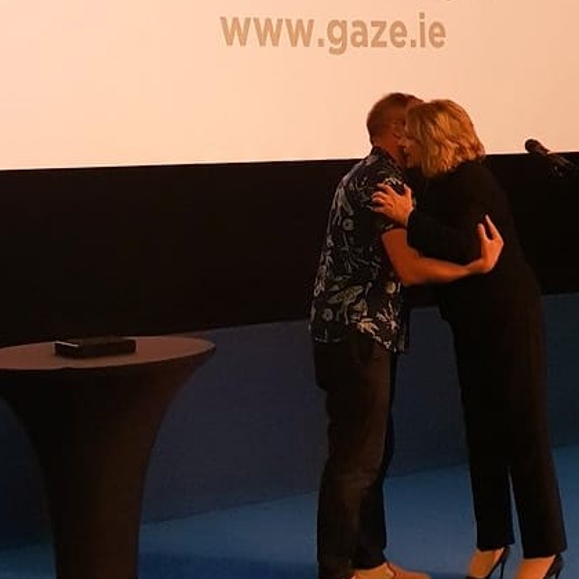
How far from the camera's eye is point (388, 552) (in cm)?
397

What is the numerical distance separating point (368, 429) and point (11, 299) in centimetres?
140

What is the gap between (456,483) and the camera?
15.9 feet

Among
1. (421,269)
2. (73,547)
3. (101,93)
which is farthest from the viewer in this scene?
(101,93)

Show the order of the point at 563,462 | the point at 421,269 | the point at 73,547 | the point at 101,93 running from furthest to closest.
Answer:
the point at 563,462 > the point at 101,93 > the point at 421,269 > the point at 73,547

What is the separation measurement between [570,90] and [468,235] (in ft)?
6.98

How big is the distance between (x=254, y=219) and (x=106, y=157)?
0.69 metres

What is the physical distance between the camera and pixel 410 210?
10.6ft

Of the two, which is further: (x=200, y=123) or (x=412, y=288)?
(x=412, y=288)

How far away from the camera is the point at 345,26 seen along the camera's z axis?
4577 millimetres

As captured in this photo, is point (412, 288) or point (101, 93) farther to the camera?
point (412, 288)

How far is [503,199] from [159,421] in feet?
4.23

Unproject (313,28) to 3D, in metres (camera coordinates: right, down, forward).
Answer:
(0.08, -0.88, 4.52)

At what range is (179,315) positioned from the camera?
4582mm

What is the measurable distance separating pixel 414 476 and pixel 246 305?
91 centimetres

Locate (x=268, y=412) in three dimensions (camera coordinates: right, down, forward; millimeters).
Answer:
(-72, 420, 4674)

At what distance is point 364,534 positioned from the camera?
143 inches

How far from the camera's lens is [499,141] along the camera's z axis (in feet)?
16.4

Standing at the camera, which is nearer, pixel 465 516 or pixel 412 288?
pixel 465 516

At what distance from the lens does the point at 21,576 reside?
3866 millimetres

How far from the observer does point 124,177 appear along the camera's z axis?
440cm

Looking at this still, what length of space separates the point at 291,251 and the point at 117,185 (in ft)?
2.38

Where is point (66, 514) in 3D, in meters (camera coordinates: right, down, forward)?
(-0.39, 0.39, 2.41)
